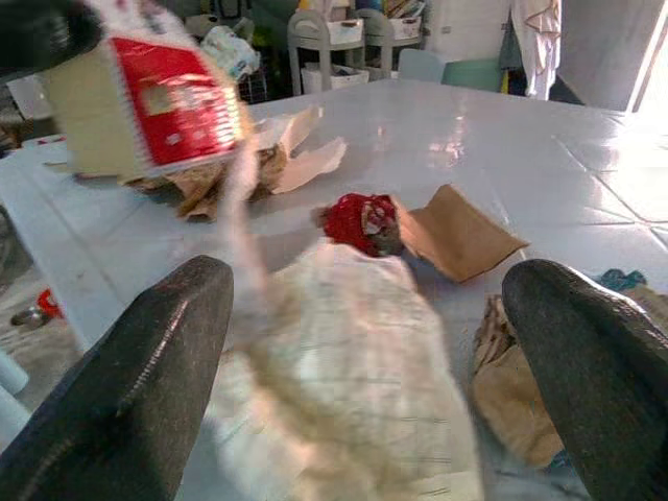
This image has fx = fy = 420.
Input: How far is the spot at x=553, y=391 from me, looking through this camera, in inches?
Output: 3.3 in.
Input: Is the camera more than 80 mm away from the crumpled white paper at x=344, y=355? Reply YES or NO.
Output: YES.
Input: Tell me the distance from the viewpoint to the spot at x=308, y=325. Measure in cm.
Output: 18.5 cm.
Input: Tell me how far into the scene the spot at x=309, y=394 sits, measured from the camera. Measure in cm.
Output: 15.9 cm.
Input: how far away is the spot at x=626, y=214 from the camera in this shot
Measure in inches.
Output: 13.9 in.
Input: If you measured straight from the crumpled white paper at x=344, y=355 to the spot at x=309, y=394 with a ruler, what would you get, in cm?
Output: 2.2 cm.
